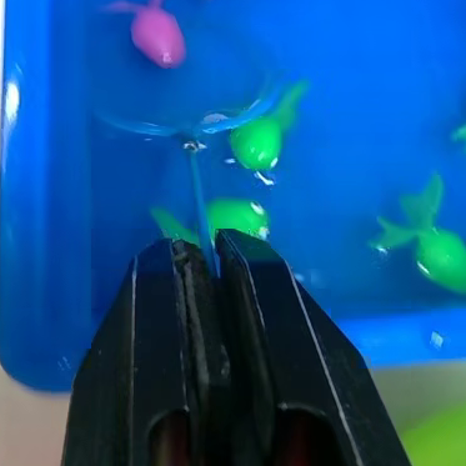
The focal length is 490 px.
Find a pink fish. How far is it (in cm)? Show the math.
Location: (155, 33)
Edge pixels: (134, 44), (167, 11)
Span in pixels = sqrt((167 - 134)^2 + (44 - 11)^2) = 47 px
Physical span ≈ 1.7 cm
Depth = focal length * physical span / span in pixels = 490 * 1.7 / 47 = 17.7 cm
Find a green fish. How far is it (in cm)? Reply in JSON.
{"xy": [255, 143], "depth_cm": 16.2}
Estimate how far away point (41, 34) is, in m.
0.105
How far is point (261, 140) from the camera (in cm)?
16.2
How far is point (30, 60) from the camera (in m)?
0.102
